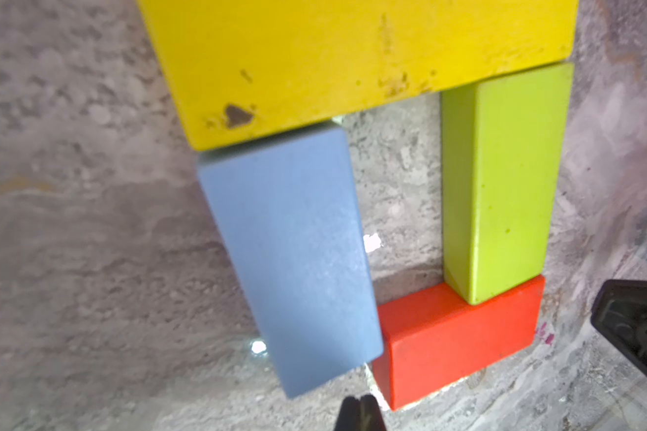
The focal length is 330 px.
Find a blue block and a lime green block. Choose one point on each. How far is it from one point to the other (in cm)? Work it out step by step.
Blue block: at (276, 184), depth ~ 6.3 cm
Lime green block: at (506, 114), depth ~ 7.9 cm
Offset across the image ~ 5.4 cm
Depth offset = 7.9 - 6.3 = 1.6 cm
Straight-line distance = sqrt(offset across the image**2 + depth offset**2) = sqrt(5.4**2 + 1.6**2) = 5.6 cm
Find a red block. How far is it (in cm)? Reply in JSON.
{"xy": [447, 337], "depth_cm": 10.2}
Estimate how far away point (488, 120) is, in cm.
7.8
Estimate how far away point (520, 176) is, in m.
0.09
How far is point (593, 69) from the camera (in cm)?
10.5
